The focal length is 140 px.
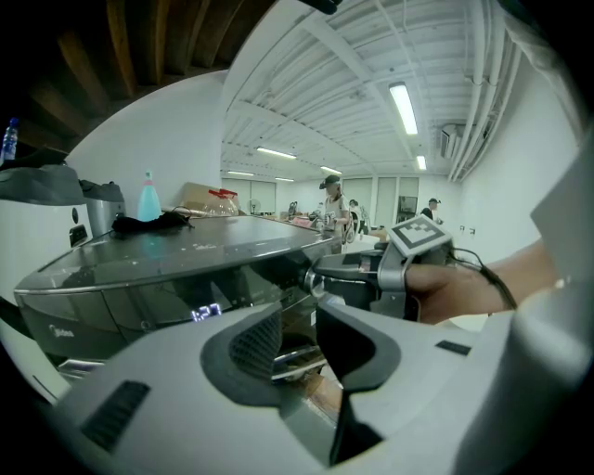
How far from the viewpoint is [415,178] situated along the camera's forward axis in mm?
3804

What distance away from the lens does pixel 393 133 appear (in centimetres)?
218.6

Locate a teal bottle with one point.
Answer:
(148, 200)

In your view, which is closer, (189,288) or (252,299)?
(189,288)

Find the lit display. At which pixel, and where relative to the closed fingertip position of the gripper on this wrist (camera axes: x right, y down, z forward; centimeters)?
(206,313), offset (-10.8, 3.3, 1.5)

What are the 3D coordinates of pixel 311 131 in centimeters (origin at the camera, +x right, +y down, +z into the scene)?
(29.8, -227.3, 266.4)

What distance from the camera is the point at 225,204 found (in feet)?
2.729

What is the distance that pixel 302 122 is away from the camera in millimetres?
2400

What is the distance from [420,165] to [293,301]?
203.73 inches

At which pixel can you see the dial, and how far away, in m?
(313, 281), 0.215 m

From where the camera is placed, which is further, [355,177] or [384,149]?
[355,177]

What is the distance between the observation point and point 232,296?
0.144m

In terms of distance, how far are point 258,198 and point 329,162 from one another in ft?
10.178

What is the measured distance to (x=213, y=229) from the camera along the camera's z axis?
31.6 centimetres

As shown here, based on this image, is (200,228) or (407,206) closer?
(200,228)

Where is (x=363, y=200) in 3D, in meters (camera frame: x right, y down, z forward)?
(2.425, -1.238, 4.827)

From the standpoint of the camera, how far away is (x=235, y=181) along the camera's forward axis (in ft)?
17.836

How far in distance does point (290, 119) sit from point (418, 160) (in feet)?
11.483

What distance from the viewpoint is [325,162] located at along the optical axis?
15.345 feet

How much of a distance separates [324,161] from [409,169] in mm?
2947
